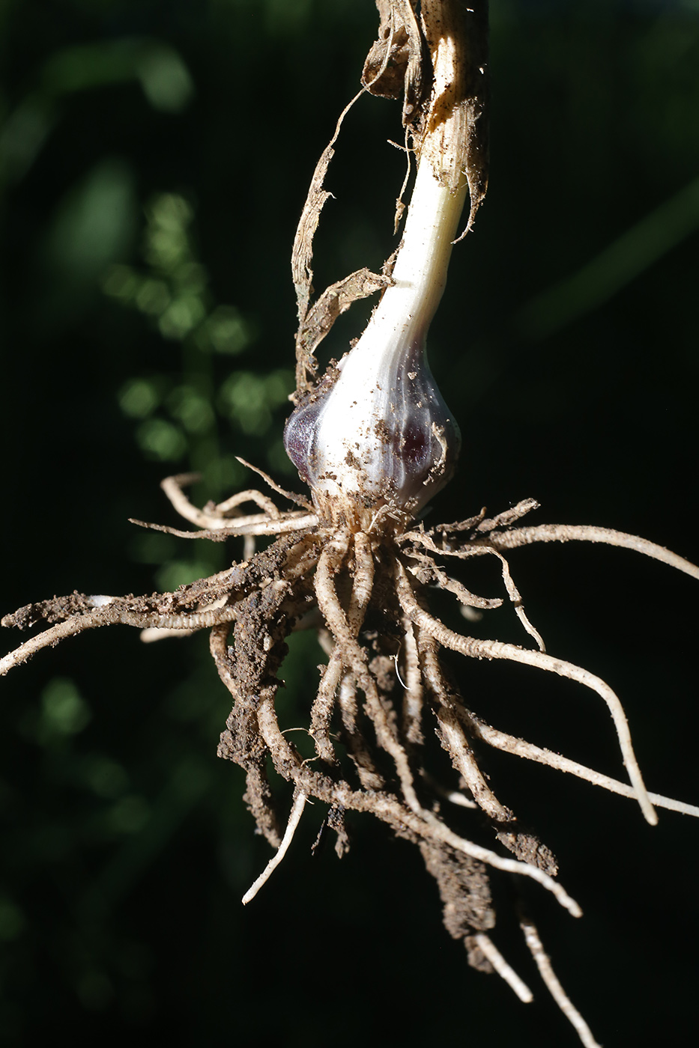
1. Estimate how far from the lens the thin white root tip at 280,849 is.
7.2 inches.
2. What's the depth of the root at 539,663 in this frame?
The camera is 7.3 inches from the root at 539,663.
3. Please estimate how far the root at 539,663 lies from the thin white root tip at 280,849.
They're about 2.6 inches apart.
